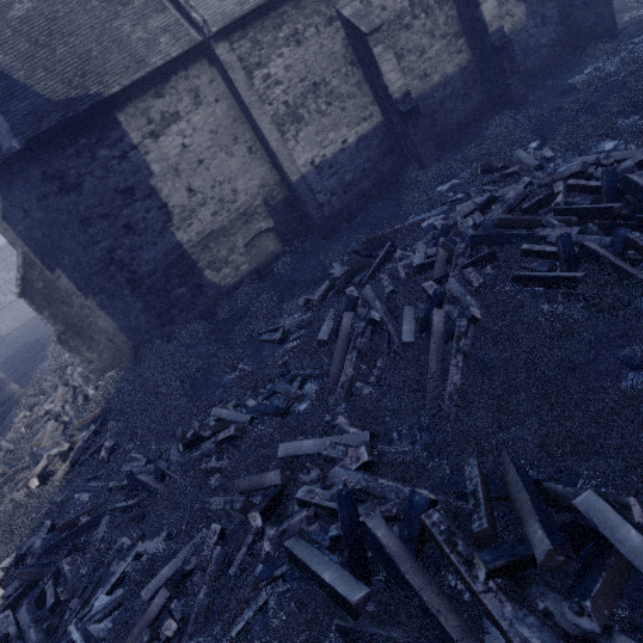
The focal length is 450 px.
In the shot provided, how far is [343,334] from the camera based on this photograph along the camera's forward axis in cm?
851

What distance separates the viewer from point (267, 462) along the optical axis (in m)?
6.92

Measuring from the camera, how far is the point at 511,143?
41.0 feet

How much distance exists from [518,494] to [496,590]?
92cm

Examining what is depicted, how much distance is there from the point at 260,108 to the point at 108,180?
16.8ft

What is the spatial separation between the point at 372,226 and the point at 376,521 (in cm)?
1139

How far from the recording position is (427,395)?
6.32 meters

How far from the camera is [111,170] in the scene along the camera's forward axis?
45.2 feet

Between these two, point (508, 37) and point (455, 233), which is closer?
point (455, 233)

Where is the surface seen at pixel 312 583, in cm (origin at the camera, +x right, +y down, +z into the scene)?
(-9, 284, 476)

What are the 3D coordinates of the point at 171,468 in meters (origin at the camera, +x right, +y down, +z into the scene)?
(-2.72, 2.69, 8.15)

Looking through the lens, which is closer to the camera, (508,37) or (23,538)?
(23,538)

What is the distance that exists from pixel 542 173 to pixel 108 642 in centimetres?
1179

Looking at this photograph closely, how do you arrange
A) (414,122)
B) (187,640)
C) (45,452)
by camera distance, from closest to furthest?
(187,640) < (45,452) < (414,122)

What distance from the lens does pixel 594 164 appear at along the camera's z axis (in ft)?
29.6

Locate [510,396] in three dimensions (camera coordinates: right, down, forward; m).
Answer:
(2.34, 0.94, 5.46)

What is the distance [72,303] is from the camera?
52.1ft

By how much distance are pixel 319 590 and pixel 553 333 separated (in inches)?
169

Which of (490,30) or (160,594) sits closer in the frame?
(160,594)

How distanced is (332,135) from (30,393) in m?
15.9

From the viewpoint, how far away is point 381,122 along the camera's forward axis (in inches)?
629

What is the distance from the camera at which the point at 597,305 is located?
6.18 meters

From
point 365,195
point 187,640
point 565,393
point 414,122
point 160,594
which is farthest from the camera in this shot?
point 365,195
